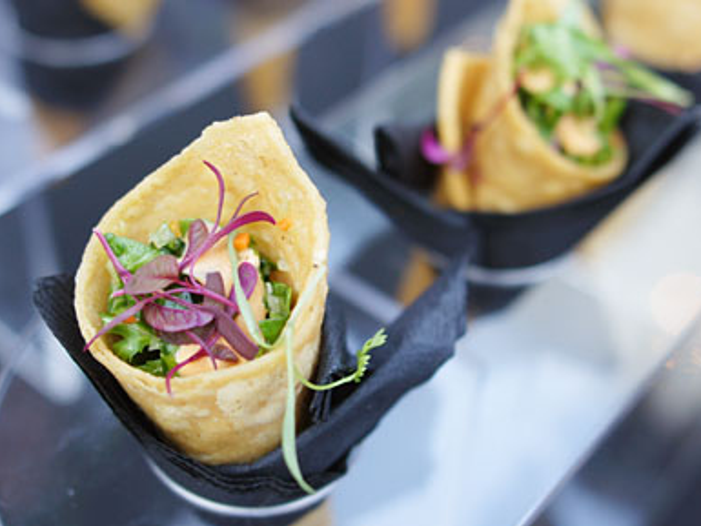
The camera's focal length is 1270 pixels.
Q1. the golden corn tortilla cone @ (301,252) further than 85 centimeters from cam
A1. no

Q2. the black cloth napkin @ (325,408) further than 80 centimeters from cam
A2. no

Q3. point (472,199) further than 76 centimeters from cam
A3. no

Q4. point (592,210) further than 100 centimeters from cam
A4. no

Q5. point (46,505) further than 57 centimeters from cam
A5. no

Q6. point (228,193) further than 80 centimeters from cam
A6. no

